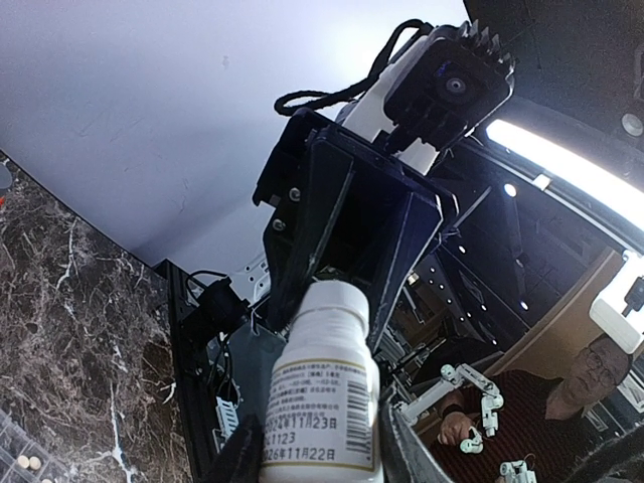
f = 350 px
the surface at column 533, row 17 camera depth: 1963 millimeters.
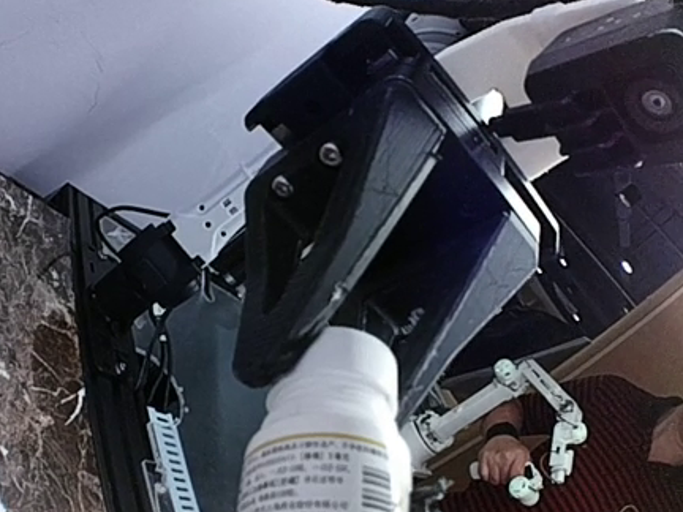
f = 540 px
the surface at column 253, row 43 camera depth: 674 millimeters.
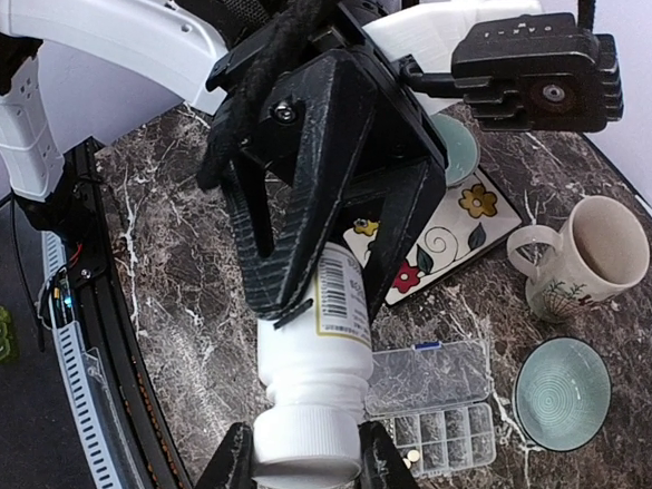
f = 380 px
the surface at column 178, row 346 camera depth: 415 millimeters.
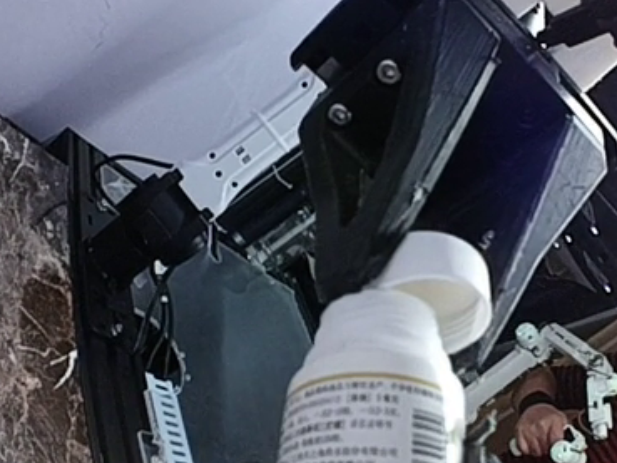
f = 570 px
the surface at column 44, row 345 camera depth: 466 millimeters.
